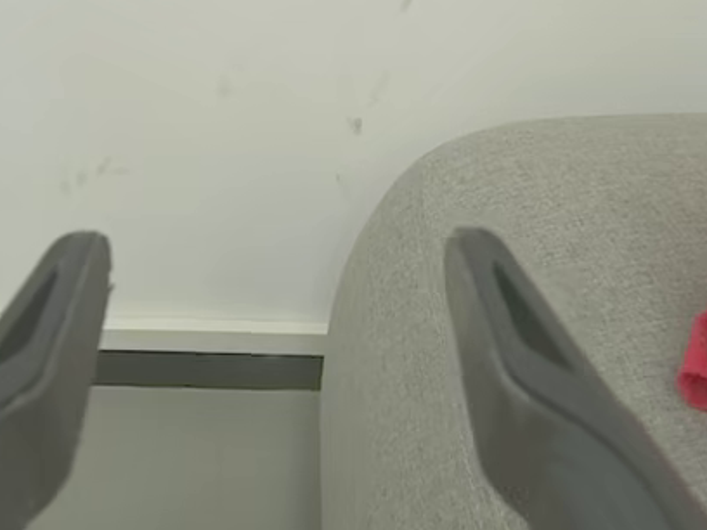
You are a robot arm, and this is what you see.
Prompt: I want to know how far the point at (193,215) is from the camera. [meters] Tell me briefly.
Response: Around 0.608 m.

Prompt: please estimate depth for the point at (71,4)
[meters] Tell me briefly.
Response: Maybe 0.519 m.

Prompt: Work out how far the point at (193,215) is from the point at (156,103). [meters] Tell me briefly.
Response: 0.089 m

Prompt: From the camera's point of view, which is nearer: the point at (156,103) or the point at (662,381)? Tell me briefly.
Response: Looks like the point at (662,381).

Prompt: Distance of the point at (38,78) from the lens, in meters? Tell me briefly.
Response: About 0.547 m.

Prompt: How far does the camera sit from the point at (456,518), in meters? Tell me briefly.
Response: About 0.265 m.

